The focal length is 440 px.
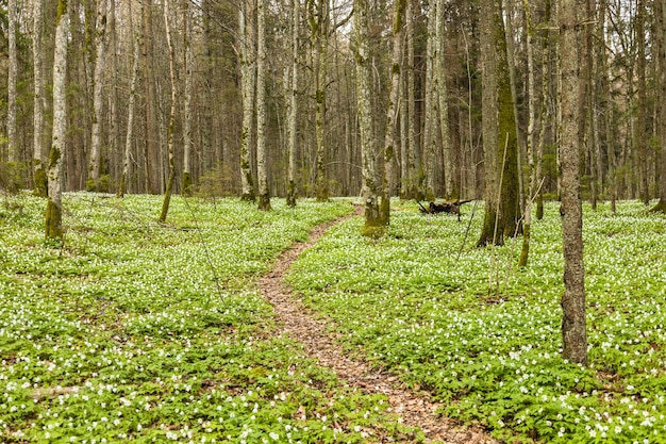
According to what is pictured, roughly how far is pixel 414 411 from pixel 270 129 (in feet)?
172

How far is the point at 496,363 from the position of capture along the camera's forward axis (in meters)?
7.22

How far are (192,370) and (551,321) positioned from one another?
677 centimetres

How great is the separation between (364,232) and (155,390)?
13.6m

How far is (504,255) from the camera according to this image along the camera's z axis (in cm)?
1409

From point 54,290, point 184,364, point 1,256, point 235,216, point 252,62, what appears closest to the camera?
point 184,364

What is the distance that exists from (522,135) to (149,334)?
4671 cm

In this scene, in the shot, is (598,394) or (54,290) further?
(54,290)

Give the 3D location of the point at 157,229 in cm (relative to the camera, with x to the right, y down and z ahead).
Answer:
(-844, 36, 2134)

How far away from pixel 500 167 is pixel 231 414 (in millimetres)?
12615

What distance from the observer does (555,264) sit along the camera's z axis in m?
12.7

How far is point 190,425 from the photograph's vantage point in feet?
20.0

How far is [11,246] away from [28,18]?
34.2 m

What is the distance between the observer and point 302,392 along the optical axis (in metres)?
7.18

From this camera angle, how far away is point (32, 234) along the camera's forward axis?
54.3 feet

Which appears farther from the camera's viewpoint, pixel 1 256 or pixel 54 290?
pixel 1 256

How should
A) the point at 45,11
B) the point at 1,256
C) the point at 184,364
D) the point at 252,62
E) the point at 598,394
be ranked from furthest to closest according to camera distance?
the point at 45,11
the point at 252,62
the point at 1,256
the point at 184,364
the point at 598,394

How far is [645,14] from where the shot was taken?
29.5 m

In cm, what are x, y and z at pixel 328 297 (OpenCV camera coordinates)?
(-13, 205, 1203)

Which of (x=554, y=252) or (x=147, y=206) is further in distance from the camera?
(x=147, y=206)

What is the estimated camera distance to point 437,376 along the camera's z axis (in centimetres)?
736

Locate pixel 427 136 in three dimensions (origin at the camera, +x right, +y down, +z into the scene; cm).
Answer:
(673, -609, 3164)

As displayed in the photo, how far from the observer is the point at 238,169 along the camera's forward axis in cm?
5772
